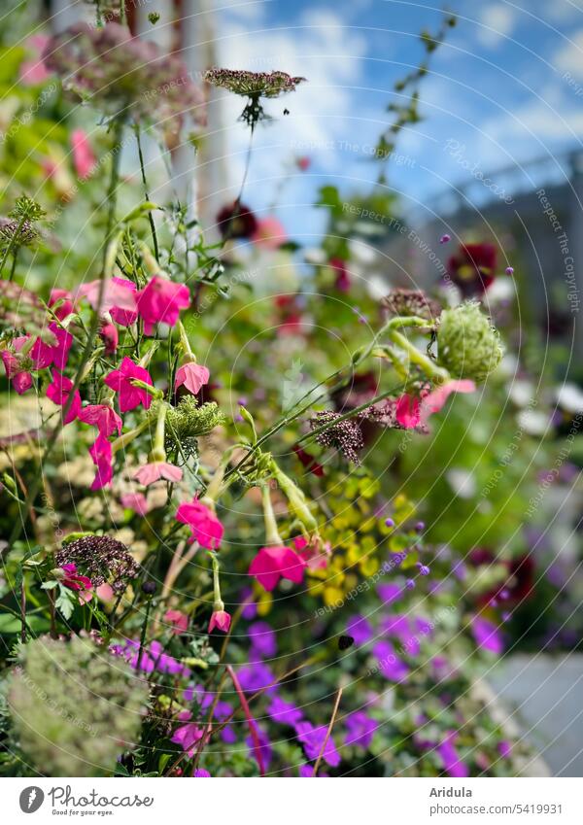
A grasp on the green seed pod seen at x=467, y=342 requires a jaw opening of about 4.3 centimeters.
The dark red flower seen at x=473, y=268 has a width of 5.2 centimeters.
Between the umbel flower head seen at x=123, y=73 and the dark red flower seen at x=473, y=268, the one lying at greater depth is the dark red flower.
